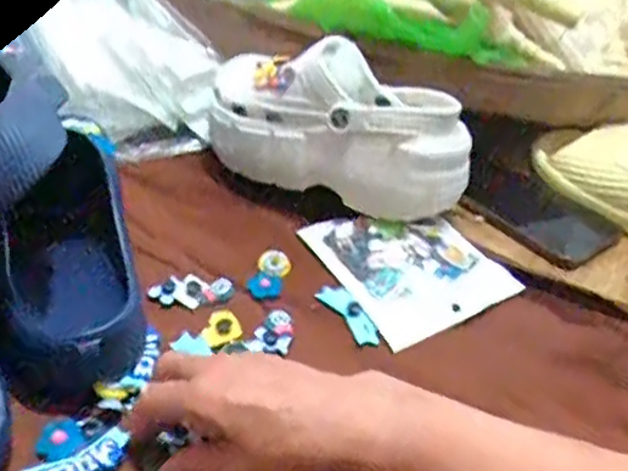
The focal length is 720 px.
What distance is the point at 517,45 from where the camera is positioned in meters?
0.657

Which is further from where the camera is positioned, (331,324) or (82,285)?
(331,324)

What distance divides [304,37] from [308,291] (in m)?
0.255

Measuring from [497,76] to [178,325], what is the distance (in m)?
0.365

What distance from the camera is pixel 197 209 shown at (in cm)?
59.8

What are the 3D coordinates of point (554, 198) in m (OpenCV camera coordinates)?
(0.220, -0.033, 0.658)

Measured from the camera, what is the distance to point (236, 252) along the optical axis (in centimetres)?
55.5

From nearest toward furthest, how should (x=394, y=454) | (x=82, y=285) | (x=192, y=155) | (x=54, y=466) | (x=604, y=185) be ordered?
(x=394, y=454) → (x=54, y=466) → (x=82, y=285) → (x=604, y=185) → (x=192, y=155)

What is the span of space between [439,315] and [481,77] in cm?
25.1

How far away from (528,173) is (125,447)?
17.24 inches

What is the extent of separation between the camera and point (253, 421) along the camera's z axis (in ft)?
1.183

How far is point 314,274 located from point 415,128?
135 mm

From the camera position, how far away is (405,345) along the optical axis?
0.504 metres

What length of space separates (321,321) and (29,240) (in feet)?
0.671

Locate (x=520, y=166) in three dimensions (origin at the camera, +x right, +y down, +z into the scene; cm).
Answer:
(19.3, -6.5, 67.2)

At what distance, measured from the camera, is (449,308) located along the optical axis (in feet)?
1.696

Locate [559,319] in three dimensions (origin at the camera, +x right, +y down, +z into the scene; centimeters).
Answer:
(17.6, 6.0, 51.7)

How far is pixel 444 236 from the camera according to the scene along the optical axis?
0.556m

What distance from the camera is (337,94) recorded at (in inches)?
21.95

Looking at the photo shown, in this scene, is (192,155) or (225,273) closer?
(225,273)

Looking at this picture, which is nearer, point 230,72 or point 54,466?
point 54,466

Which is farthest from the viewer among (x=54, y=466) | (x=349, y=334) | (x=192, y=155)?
(x=192, y=155)

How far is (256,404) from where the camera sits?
0.360 m
